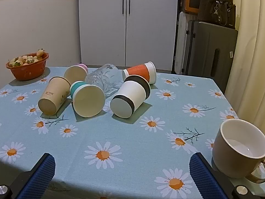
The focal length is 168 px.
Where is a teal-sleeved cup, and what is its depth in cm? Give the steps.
Position in the image: (85, 99)
Edge pixels: (80, 115), (91, 84)
Size in pixels = sqrt((91 - 80)^2 + (115 - 84)^2) = 33 px
Physical size ≈ 7.4 cm
Distance = focal length * physical size / size in pixels = 168 * 7.4 / 33 = 37.7 cm
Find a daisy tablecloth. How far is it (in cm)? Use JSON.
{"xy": [123, 135], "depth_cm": 33.4}
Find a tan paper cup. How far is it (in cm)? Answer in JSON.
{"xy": [53, 98], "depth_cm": 36.7}
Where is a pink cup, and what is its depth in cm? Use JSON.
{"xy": [76, 73], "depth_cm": 48.0}
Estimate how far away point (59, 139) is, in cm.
31.9
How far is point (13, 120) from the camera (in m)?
0.365
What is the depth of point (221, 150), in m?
0.224
